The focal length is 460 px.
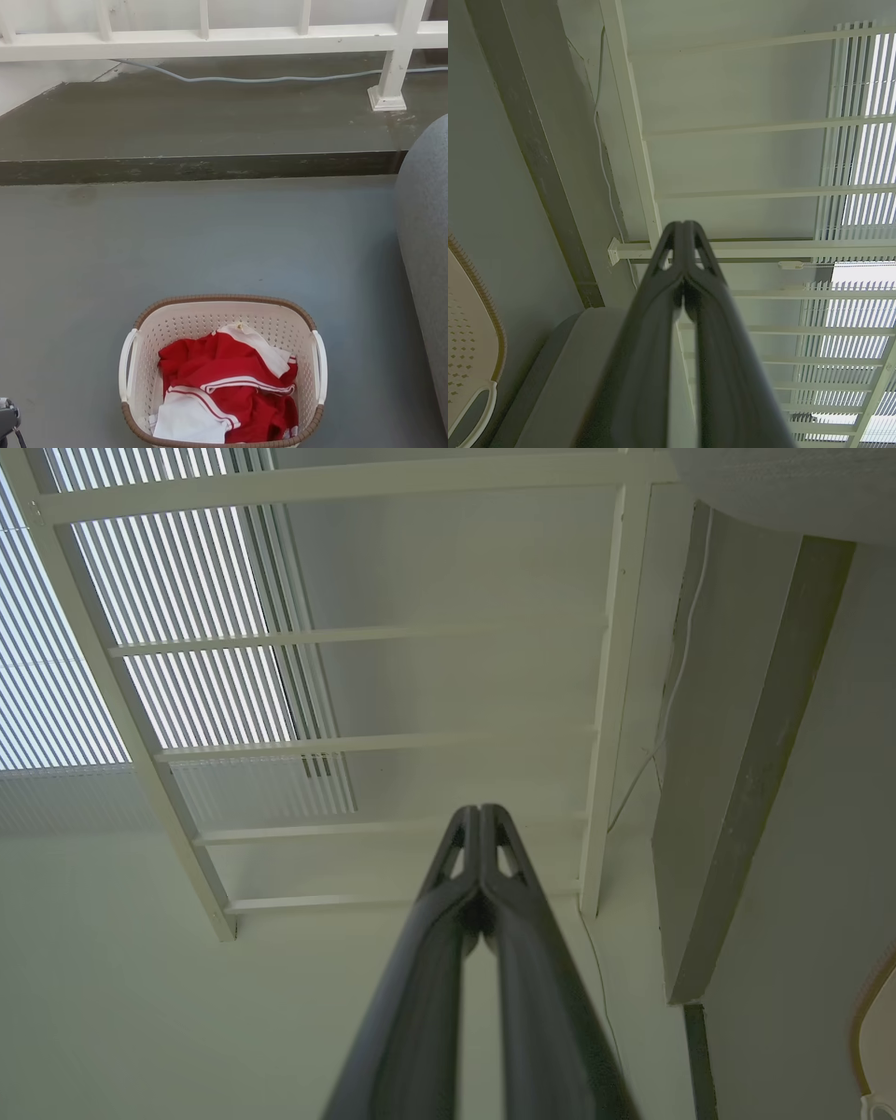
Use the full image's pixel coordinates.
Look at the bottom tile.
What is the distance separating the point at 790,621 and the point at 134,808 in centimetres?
138.0

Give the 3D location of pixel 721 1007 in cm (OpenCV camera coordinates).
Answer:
(55.1, 45.4, 88.7)

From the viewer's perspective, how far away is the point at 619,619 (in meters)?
0.673

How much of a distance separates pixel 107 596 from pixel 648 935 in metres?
1.222

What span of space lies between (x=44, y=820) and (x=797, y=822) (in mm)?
1641

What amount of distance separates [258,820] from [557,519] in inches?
35.24

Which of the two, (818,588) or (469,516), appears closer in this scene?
(818,588)

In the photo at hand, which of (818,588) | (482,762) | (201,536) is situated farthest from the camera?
(482,762)

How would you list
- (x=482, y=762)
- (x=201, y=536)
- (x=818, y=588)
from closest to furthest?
(x=818, y=588)
(x=201, y=536)
(x=482, y=762)

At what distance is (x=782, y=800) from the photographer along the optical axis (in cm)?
66.6

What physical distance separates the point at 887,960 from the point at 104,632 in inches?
41.31

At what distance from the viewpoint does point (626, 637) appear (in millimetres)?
687

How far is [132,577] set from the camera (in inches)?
29.86

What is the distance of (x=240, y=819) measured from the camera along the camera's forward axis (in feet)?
3.516

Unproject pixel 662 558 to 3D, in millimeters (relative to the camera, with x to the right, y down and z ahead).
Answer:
(396, -416, 817)

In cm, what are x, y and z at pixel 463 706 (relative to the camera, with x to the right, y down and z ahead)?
(3.5, -17.0, 101.2)

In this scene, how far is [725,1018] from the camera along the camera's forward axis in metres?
0.867

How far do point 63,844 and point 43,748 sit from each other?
0.241 meters

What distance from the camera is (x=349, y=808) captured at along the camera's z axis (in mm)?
1091

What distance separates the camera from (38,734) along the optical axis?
1.083m

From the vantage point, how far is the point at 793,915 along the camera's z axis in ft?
2.144

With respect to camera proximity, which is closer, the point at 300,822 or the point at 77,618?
the point at 77,618

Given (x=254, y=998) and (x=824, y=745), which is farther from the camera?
(x=254, y=998)
